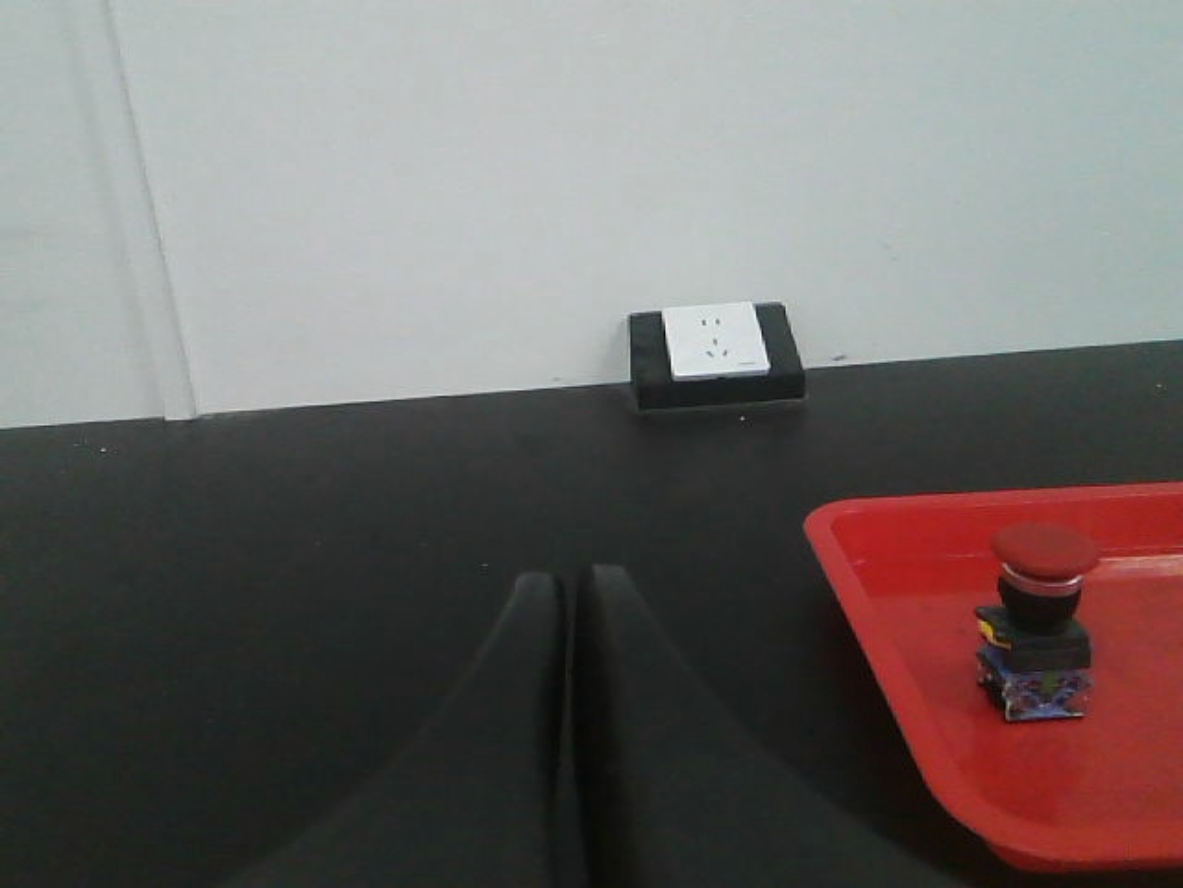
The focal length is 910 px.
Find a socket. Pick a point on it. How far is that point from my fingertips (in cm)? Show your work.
Where the fingertips would meet: pixel (576, 633), depth ~ 12.0 cm
Socket: pixel (712, 341), depth ~ 83.2 cm
Ahead = object depth - fingertip depth = 83.2 - 12.0 = 71.2 cm
Right of the fingertips ~ 12.6 cm
Down from the fingertips ~ -8.8 cm
Total distance = sqrt(ahead**2 + right**2 + down**2) = sqrt(71.2**2 + 12.6**2 + (-8.8)**2) = 72.8 cm
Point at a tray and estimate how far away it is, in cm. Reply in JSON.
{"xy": [1082, 794], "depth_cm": 34.6}
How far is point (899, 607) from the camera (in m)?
0.474
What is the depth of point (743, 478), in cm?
66.0
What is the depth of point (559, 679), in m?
0.102
